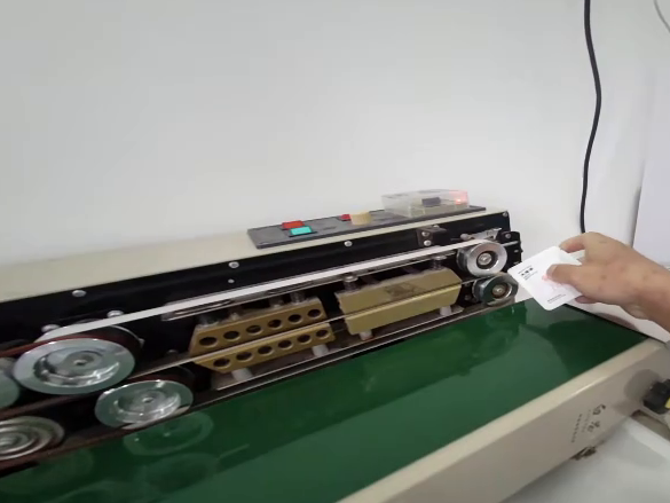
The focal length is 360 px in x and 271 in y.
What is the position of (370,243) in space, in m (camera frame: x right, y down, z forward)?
(0.031, -0.010, 0.351)

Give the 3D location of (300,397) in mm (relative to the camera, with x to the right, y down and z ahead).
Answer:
(-28, 164, 332)

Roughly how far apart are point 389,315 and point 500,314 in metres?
0.13

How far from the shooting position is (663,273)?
0.19 meters

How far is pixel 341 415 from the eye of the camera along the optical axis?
0.33m

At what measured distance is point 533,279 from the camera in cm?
31.5

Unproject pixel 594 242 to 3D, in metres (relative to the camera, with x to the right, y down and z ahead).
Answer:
(0.208, -0.014, 0.256)

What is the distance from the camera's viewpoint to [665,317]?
0.18m

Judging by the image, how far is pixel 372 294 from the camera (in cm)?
32.2

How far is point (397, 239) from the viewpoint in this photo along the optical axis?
357 mm

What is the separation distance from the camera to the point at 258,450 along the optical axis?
322 mm

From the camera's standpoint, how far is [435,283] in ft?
1.08

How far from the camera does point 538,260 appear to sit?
329 millimetres
